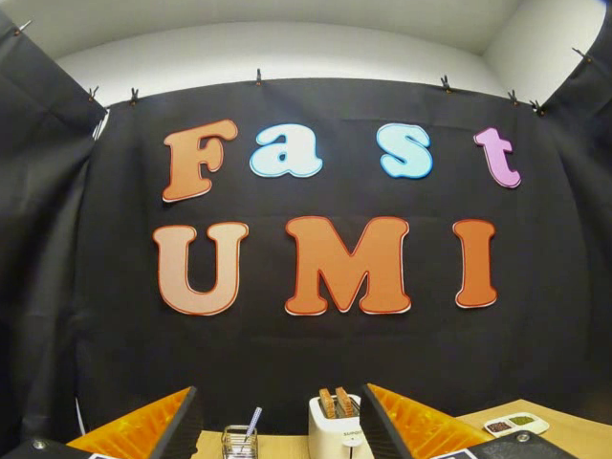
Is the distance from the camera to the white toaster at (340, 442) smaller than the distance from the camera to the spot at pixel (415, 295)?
Yep

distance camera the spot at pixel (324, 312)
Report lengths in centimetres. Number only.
72.7

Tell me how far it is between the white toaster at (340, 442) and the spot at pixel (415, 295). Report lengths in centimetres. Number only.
45.8

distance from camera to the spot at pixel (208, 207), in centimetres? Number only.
82.8

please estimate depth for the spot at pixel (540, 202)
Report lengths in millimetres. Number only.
869

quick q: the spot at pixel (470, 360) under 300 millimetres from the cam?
Nope

